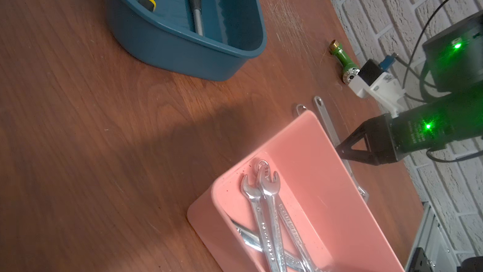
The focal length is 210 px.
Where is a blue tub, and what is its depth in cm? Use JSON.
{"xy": [158, 36], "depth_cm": 18.1}
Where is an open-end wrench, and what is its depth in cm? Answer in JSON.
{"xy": [252, 192], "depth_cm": 24.4}
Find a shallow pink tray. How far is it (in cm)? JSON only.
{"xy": [346, 242], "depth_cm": 27.7}
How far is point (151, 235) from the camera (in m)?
0.177
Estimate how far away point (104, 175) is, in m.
0.169
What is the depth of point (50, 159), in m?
0.153
